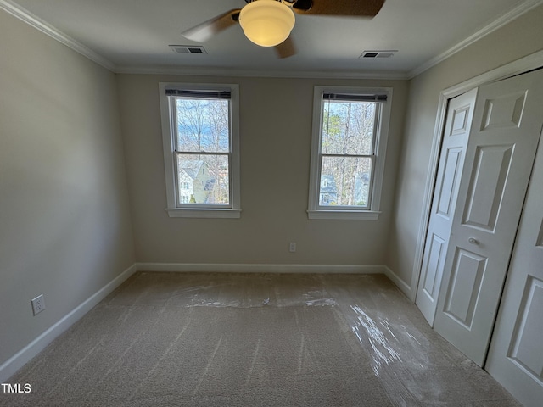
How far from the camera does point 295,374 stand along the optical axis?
1.52 m

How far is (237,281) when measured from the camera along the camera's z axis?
270cm

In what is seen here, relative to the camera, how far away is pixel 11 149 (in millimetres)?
1462

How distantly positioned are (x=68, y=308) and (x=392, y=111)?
3759 mm

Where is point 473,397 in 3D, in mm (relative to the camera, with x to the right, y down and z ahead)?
(1270, 1222, 1399)

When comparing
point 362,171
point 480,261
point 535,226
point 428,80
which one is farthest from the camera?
point 362,171

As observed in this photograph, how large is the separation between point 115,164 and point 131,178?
235 mm

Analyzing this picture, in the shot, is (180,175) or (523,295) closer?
(523,295)

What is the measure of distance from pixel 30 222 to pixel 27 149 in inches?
20.4

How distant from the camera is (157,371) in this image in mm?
1524

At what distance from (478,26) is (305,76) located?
142cm

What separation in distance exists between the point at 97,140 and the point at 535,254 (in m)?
3.54

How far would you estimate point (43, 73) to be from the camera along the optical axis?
5.46 ft

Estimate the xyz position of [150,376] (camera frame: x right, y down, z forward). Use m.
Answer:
(-0.81, 1.16, 1.49)

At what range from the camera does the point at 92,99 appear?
6.98 feet

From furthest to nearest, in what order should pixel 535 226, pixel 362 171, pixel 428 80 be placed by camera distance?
1. pixel 362 171
2. pixel 428 80
3. pixel 535 226

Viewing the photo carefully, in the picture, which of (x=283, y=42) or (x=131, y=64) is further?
(x=131, y=64)

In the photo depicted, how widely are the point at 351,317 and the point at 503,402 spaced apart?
1.01 metres

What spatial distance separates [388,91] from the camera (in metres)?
2.51

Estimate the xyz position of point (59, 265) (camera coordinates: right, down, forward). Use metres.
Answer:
(-1.75, 0.51, 1.83)

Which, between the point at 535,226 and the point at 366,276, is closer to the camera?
the point at 535,226

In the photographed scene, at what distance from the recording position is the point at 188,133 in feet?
8.53

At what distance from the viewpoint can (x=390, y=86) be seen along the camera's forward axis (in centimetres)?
251
